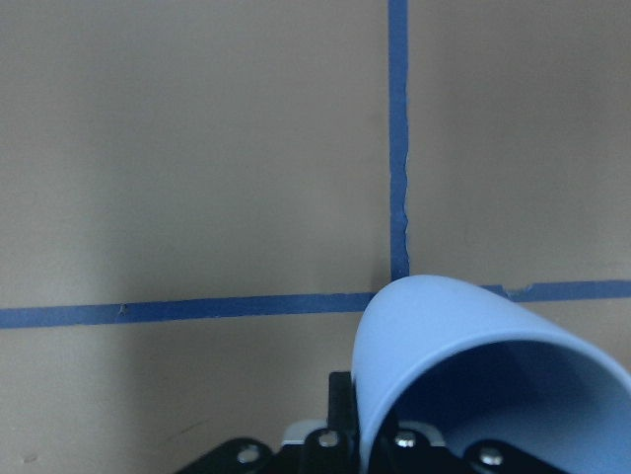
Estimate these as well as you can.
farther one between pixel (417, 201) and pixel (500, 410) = Pixel (417, 201).
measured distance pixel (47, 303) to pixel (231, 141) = 12.1cm.
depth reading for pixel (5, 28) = 21.4cm.
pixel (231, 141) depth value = 22.5cm.
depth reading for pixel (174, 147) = 22.3cm.
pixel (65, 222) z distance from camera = 22.3cm.
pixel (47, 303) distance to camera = 22.6cm.
